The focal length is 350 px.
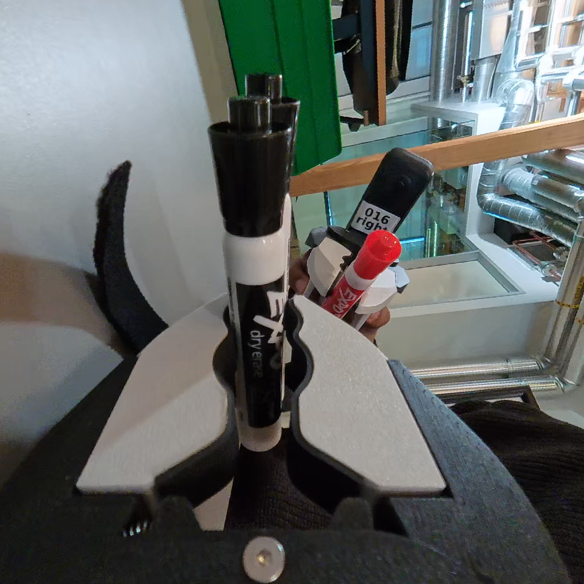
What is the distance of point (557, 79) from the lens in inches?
126.58

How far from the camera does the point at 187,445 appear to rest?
0.219ft

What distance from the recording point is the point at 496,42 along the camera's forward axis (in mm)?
4372

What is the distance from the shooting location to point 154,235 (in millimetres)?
160

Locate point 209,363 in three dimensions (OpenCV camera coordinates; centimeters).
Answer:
(-2.2, 1.9, 8.9)

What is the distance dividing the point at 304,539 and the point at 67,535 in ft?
0.125

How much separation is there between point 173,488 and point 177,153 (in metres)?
0.188

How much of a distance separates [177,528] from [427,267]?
4364 millimetres

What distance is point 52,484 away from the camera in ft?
0.190

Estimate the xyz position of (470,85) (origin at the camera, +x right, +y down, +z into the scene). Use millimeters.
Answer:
(2237, -2586, 4855)

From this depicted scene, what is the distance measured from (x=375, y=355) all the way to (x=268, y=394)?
42 millimetres

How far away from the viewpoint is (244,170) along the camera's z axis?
0.077 m

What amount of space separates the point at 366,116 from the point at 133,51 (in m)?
1.797

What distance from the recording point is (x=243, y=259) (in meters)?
0.091

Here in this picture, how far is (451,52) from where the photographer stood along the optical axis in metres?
4.927

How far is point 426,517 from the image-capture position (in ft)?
0.189

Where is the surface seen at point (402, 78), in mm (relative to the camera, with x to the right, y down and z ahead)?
(455, -890, 1597)
